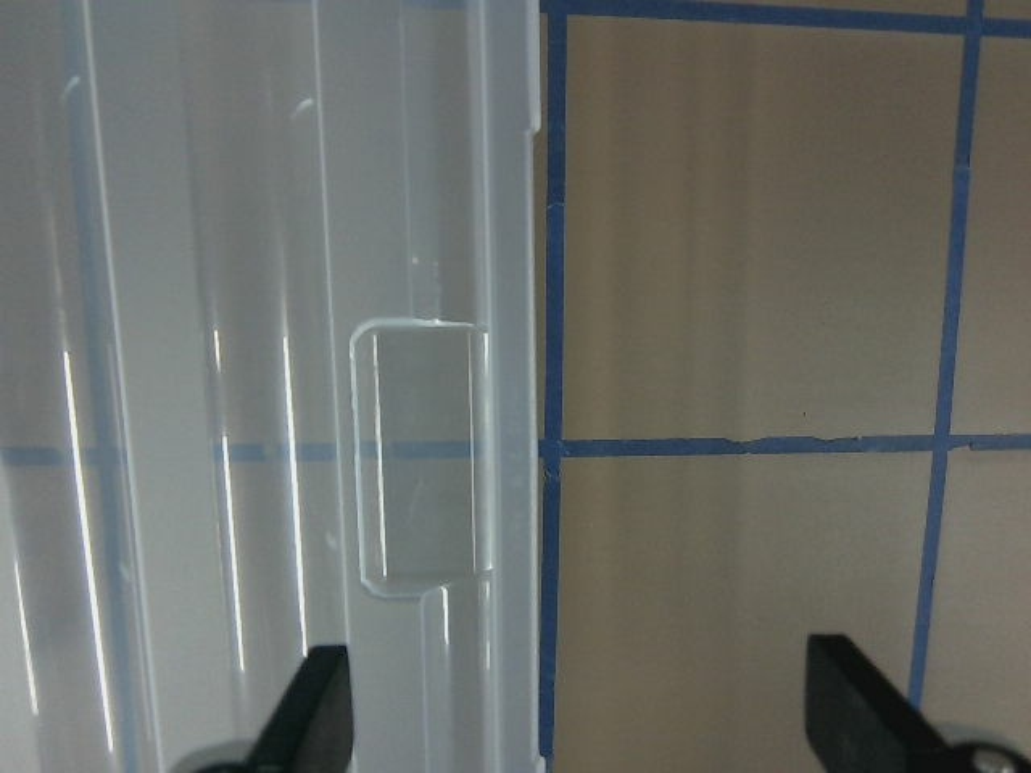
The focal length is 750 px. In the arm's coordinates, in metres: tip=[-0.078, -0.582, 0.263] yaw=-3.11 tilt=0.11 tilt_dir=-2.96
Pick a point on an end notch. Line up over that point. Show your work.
End notch: pixel (421, 450)
Going straight down, the gripper lands at: (523, 525)
Gap right in the picture: about -0.040 m
Gap up in the picture: about -0.002 m
Picture right, in the arm's axes = (cos(yaw), sin(yaw)) = (cos(-3.11), sin(-3.11)) = (-1.000, -0.032)
Picture up, in the arm's axes = (-sin(yaw), cos(yaw)) = (0.032, -1.000)
Move = gap right * picture right + gap up * picture up = -0.040 * (-1.000, -0.032) + (-0.002) * (0.032, -1.000) = (0.040, 0.003) m
New position = tip + move = (-0.078, -0.582) + (0.040, 0.003) = (-0.038, -0.579) m
Distance to move = sqrt(0.040^2 + 0.003^2) = 0.040 m
Lined up before the move (within 0.02 m)? 0.040 >= 0.02, so no
